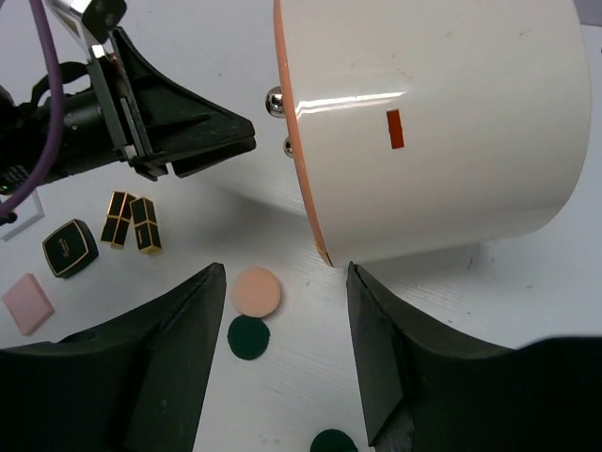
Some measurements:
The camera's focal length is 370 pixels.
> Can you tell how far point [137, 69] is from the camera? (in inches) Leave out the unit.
10.6
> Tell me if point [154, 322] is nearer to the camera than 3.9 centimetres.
No
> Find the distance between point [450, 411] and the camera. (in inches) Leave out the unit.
2.2
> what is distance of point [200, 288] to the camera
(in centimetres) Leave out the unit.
11.5
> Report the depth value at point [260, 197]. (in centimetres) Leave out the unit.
48.8
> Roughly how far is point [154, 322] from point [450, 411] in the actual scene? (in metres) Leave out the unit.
0.066
